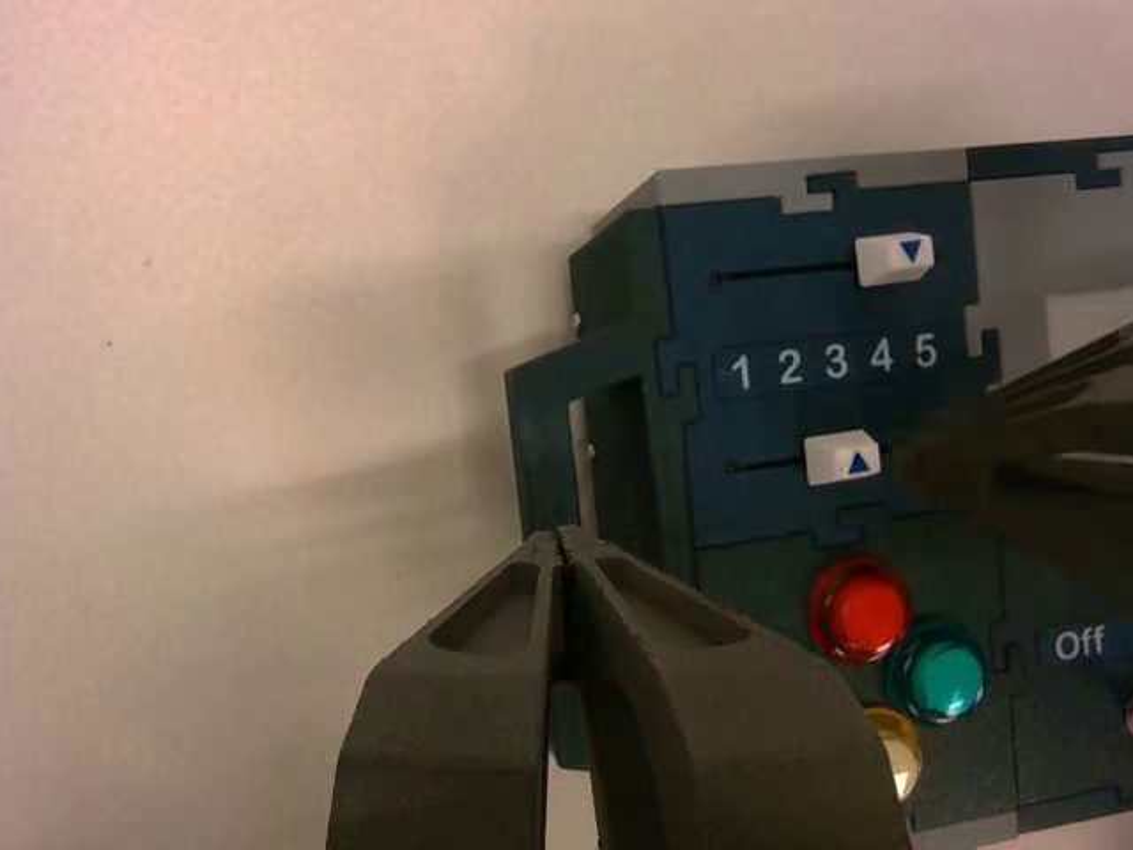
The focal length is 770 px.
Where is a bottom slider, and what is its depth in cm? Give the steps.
Pixel: (841, 459)
Endpoints: (804, 462), (879, 452)
Size in the image = √((879 − 804)² + (462 − 452)²) = 76 px
Actual size ≈ 2.0 cm
Depth = focal length × actual size ÷ size in the image = 770 × 2.0 ÷ 76 = 20.3 cm
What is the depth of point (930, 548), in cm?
23.4
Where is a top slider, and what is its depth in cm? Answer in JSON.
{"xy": [893, 261], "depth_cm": 21.2}
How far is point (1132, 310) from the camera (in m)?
0.242
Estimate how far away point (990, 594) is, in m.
0.238
